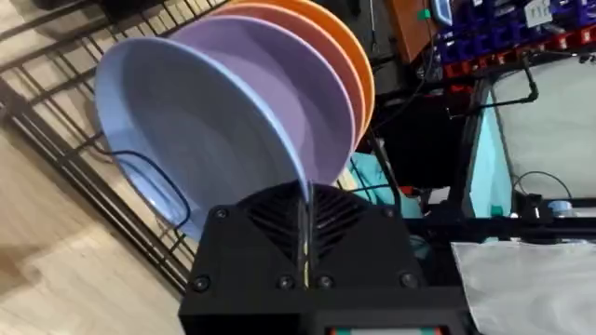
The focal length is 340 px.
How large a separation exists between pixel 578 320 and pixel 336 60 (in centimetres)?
149.2

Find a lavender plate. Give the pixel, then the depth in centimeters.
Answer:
[326,103], 26.8 centimeters

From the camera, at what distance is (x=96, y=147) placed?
0.872 feet

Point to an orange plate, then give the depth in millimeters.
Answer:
[349, 65], 258 millimeters

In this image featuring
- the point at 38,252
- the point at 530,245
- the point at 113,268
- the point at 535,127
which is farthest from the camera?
the point at 535,127

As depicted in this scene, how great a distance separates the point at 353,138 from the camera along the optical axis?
26.9 centimetres

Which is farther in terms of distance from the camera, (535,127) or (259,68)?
(535,127)

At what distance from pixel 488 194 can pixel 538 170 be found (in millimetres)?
1264

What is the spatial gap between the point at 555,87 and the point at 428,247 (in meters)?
1.896

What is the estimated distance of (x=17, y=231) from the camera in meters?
0.227

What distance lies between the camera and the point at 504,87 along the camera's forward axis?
101.75 inches

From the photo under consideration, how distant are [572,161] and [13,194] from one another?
3.283m

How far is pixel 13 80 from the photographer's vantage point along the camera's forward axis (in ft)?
0.774

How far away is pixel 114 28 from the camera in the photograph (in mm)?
289

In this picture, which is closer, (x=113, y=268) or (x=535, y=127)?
(x=113, y=268)

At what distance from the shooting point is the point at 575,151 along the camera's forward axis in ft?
8.410

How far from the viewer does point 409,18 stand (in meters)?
1.438

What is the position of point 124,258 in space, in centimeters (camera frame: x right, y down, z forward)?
(-14.5, 7.8, 27.8)

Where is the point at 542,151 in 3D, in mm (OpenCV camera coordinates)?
(1899, -91, 2687)
